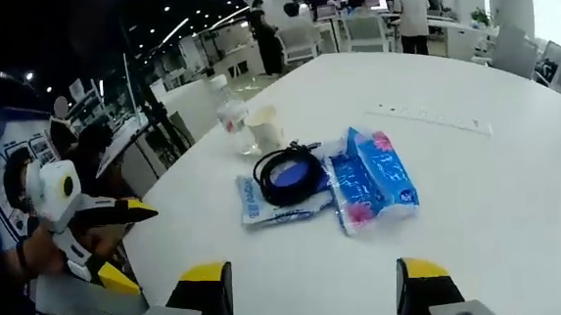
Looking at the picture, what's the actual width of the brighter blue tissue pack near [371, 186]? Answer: 4.1 inches
